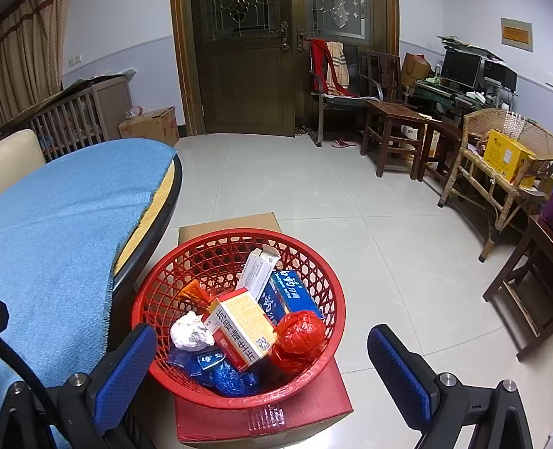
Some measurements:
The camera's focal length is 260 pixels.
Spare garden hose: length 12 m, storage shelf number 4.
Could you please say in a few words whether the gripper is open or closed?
The gripper is open.
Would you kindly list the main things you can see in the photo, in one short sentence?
I can see a basket of assorted packaging, a table with a blue cover, cardboard boxes, chairs, computer monitors and a dark door.
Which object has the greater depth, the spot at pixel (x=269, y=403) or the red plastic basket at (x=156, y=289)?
the red plastic basket at (x=156, y=289)
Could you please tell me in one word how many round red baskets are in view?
One
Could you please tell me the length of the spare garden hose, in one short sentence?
The spare garden hose is 12 m long.
